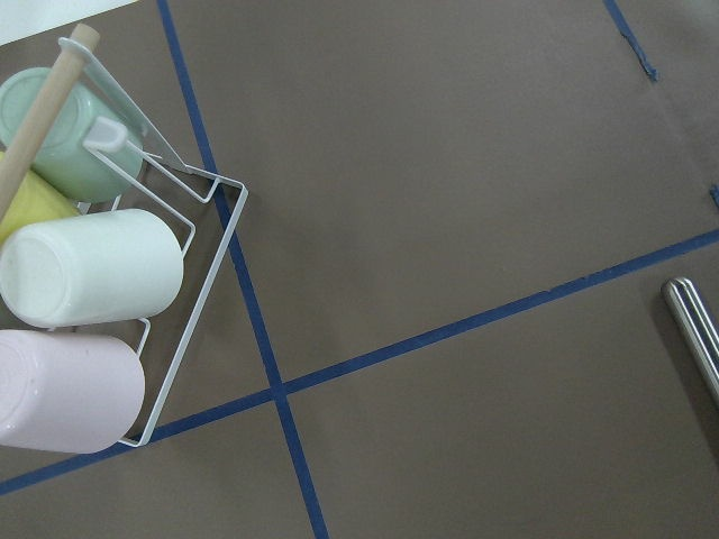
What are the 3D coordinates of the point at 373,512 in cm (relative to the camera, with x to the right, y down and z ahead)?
(1.0, 18.2, 39.5)

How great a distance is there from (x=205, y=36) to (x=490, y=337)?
381mm

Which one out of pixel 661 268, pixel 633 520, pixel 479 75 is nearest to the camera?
pixel 633 520

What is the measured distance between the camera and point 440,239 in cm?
44.2

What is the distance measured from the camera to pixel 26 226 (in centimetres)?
28.7

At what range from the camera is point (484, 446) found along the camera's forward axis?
40.4 centimetres

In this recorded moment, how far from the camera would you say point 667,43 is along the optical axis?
477mm

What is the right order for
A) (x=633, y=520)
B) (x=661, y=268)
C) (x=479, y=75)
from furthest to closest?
(x=479, y=75) > (x=661, y=268) > (x=633, y=520)

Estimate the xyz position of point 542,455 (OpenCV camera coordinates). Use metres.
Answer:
(0.139, 0.140, 0.400)

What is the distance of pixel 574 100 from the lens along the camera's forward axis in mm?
467

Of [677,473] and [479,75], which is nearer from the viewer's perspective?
[677,473]

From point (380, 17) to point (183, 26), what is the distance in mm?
188

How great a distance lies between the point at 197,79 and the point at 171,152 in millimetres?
103

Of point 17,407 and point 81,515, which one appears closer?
point 17,407

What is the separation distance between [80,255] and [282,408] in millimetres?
198

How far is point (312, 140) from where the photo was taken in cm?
46.7

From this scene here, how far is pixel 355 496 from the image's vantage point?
0.398 metres

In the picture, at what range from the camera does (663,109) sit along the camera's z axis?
0.462m

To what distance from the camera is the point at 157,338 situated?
16.92 inches

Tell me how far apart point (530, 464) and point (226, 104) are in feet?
1.312

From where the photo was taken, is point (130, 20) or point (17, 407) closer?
point (17, 407)

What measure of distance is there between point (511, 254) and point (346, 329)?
0.151 m

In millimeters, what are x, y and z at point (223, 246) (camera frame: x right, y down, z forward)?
(-117, -22, 446)
